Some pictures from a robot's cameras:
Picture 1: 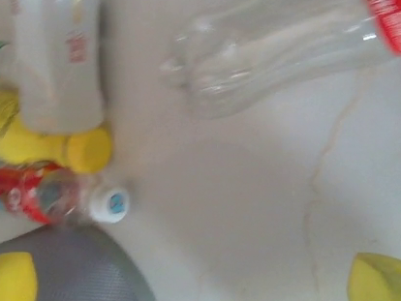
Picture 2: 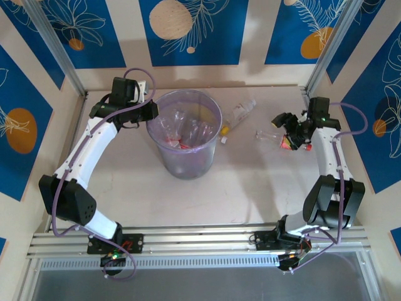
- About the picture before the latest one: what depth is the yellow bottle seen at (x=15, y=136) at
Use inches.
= 13.2
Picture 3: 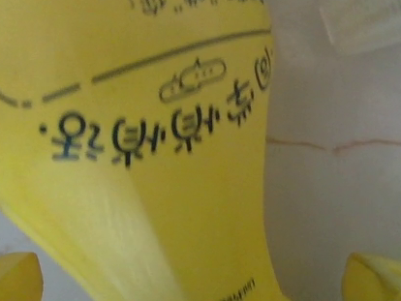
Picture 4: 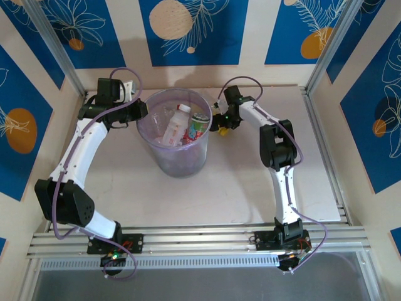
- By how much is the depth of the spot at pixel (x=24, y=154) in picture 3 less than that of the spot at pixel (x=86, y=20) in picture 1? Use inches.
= 9.1
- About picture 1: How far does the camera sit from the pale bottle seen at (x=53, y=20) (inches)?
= 10.5
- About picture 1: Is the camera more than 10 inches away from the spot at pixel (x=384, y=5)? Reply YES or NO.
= NO
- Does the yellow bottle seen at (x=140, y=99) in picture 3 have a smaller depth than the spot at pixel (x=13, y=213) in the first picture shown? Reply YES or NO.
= YES
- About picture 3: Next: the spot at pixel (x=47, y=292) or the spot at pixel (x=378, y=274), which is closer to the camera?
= spot at pixel (x=378, y=274)
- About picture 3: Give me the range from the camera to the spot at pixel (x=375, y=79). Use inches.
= 3.8
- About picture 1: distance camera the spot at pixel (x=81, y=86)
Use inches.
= 11.5
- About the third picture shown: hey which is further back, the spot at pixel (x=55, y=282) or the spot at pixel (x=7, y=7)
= spot at pixel (x=55, y=282)
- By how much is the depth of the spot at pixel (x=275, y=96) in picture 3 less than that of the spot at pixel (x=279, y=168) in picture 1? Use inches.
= 6.1
